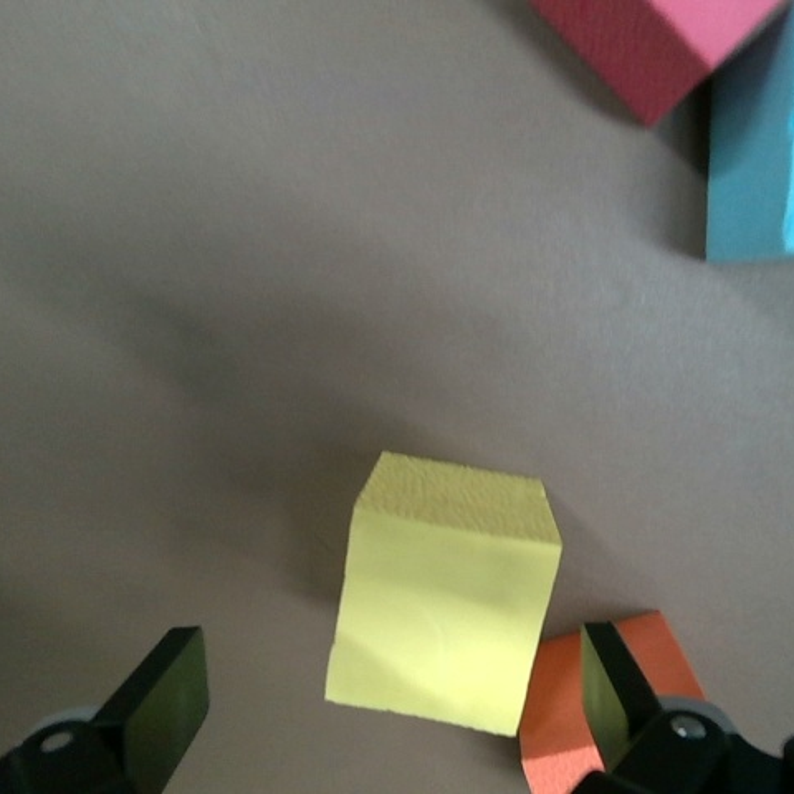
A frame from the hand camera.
> How far must the jaws travel forward to reach the level of the orange block at (559, 753) in m? Answer in a sentence.
The along-axis distance from the fingertips to the orange block at (559, 753) works out to 0.017 meters.
> Say whether the yellow block at (454, 545) is left of the gripper. (Y/N)
N
> How far to the side of the end effector does the red block at (652, 48) lie in m? Answer in a sentence.
Relative to the jaws, the side-to-side position of the red block at (652, 48) is 0.070 meters right.
> Forward distance along the approach axis, fingertips to the red block at (652, 48) in m? Answer in a sentence.
Along the tool axis, the red block at (652, 48) sits beyond the tool tip by 0.026 meters.
> How far must I push the gripper forward so the fingertips line up with the yellow block at (454, 545) in m? Answer in a sentence.
In the gripper's forward direction, the gap from the tips to the yellow block at (454, 545) measures 0.016 meters.
> To center the gripper on the orange block at (559, 753), go left or right? Answer in a sentence.
Relative to the gripper, the orange block at (559, 753) is on the right.
